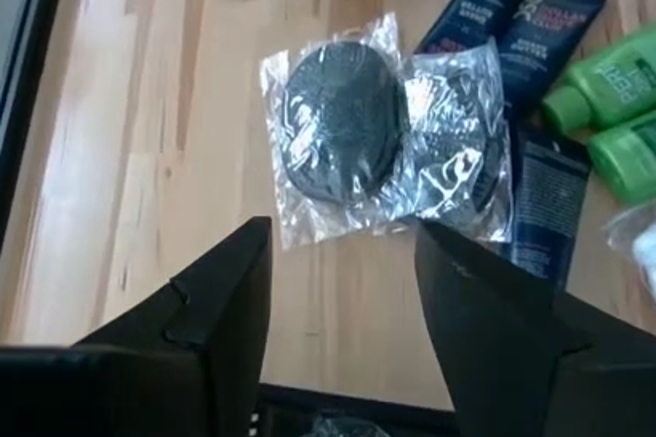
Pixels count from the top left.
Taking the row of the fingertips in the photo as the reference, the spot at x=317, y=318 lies below it.
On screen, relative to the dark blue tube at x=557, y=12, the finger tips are lower.
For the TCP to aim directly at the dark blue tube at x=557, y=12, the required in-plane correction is 0.14 m right and 0.04 m up.
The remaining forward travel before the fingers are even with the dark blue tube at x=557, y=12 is 0.21 m.
